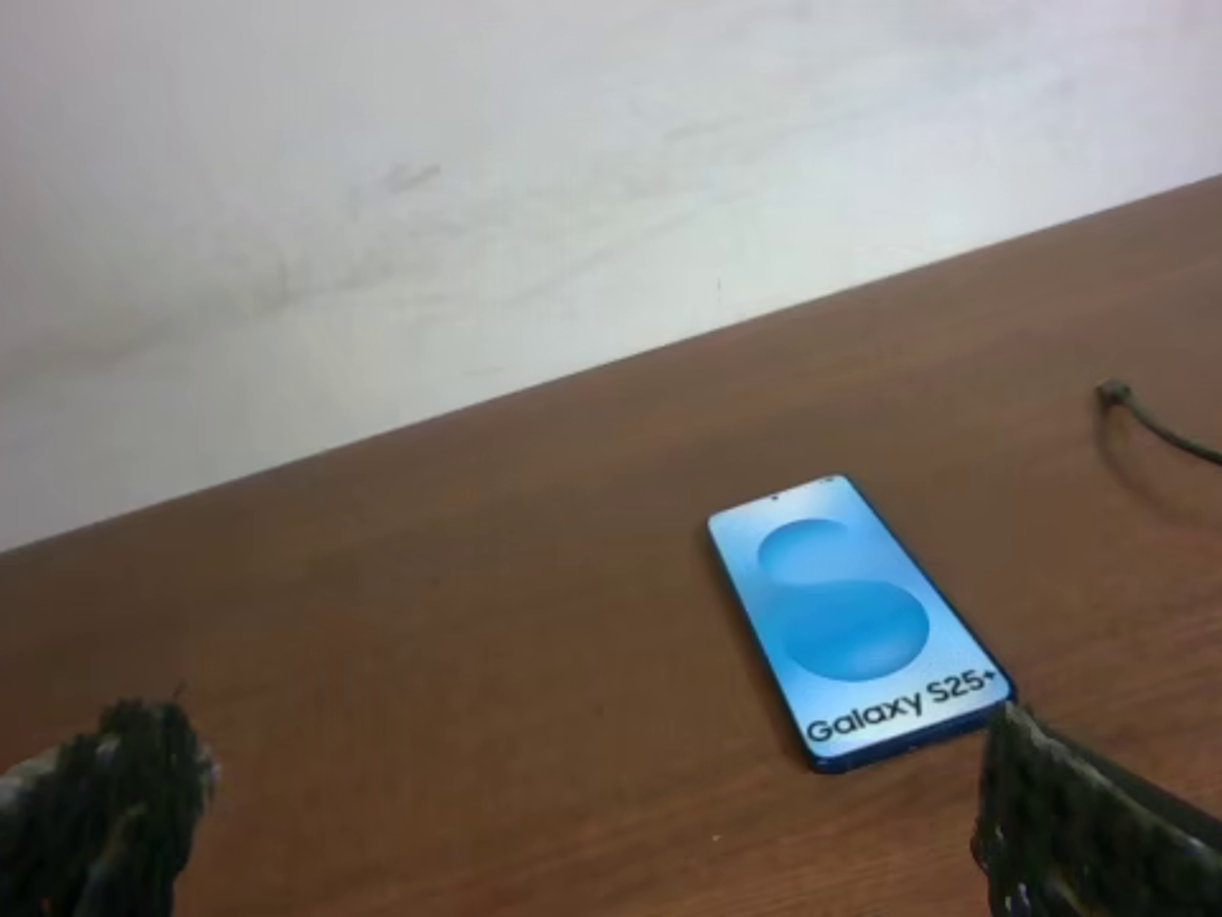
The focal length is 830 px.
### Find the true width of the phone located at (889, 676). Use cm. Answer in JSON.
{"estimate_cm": 7.4}

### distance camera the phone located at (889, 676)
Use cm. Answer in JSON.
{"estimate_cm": 30.0}

